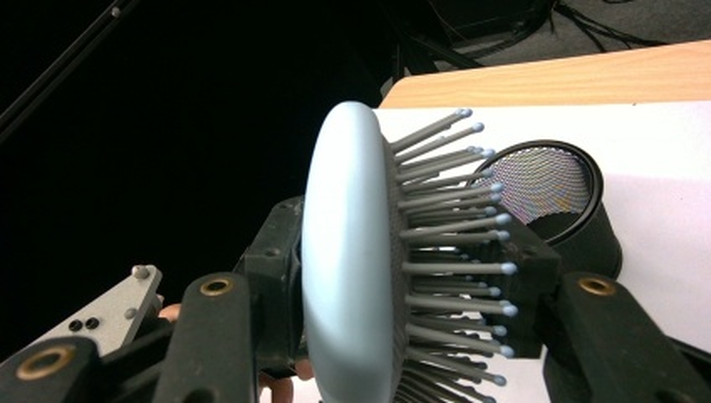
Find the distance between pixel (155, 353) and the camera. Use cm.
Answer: 6.8 centimetres.
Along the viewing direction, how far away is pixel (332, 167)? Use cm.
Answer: 7.7 centimetres.
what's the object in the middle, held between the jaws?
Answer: a hairbrush
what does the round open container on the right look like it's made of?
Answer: metal mesh
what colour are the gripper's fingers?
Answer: black
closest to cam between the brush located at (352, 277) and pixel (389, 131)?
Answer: The brush located at (352, 277).
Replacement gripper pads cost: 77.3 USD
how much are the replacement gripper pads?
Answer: 77.3 USD
